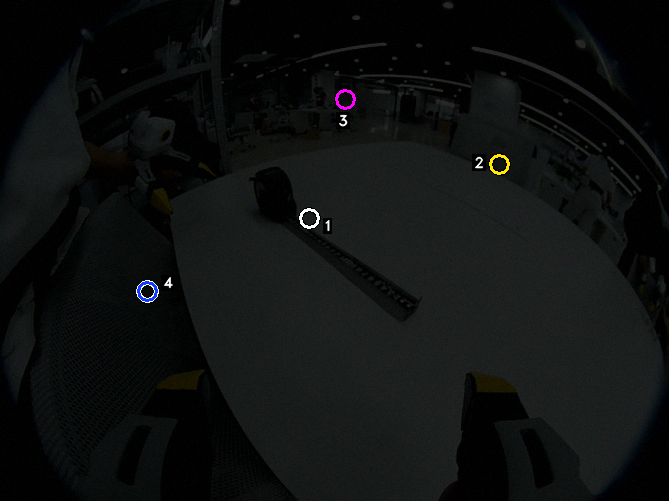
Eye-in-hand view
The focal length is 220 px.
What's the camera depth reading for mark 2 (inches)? 32.2 inches
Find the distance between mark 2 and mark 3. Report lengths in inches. 221.9 inches
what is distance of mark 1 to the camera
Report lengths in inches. 14.1 inches
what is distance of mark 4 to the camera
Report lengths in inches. 8.6 inches
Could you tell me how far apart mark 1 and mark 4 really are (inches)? 11.0 inches
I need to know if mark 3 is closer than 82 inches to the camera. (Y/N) N
